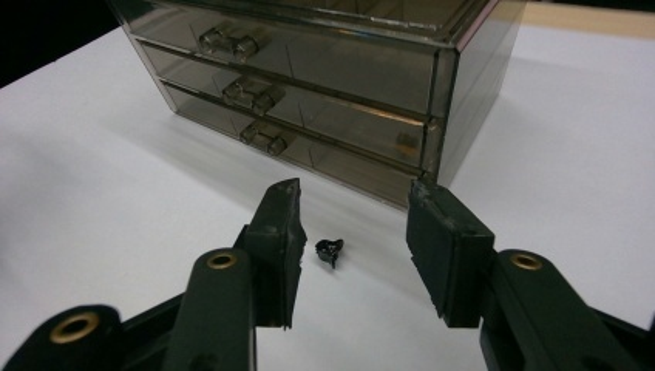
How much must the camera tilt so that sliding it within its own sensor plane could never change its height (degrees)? ~40 degrees
